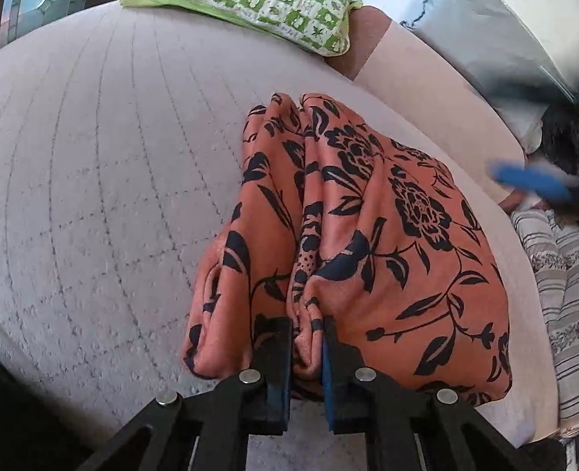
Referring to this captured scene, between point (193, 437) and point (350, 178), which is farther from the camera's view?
point (350, 178)

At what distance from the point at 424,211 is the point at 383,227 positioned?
50mm

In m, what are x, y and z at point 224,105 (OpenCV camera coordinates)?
(-0.065, -0.130, 0.241)

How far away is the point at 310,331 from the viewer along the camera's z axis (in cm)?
10.3

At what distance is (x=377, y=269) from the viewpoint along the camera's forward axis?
0.128 meters

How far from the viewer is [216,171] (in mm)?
187

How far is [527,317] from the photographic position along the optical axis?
362 mm

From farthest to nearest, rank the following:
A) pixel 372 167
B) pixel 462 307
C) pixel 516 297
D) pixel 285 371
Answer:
1. pixel 516 297
2. pixel 372 167
3. pixel 462 307
4. pixel 285 371

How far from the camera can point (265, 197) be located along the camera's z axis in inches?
5.48

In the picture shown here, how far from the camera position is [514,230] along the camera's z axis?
2.181 feet

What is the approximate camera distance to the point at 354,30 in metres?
0.500

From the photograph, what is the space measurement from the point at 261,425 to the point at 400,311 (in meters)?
0.092

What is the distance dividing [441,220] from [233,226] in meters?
0.142

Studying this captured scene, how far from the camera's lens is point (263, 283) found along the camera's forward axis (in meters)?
0.118

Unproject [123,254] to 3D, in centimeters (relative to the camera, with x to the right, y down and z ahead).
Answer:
(-8.9, 0.8, 12.3)

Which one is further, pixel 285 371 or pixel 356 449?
pixel 356 449

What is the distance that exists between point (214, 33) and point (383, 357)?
52.4cm
